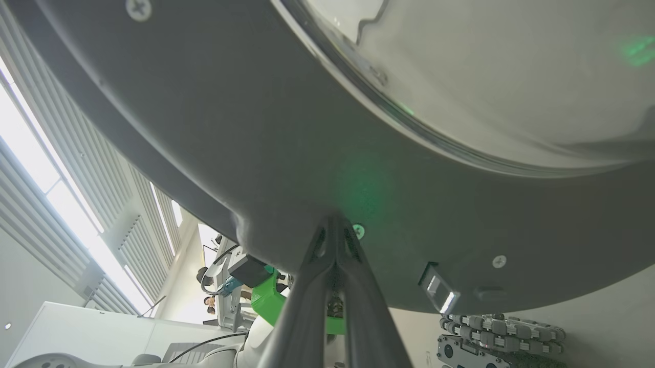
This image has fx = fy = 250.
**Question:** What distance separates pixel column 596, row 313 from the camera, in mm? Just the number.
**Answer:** 303

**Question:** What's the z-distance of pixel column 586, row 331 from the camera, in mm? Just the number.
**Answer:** 302

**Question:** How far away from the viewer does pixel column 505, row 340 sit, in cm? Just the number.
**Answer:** 31.0

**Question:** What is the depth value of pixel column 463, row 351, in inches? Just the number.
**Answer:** 14.1

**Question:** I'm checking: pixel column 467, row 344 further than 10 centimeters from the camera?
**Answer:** Yes

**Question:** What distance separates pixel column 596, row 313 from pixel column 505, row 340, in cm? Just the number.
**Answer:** 12.5

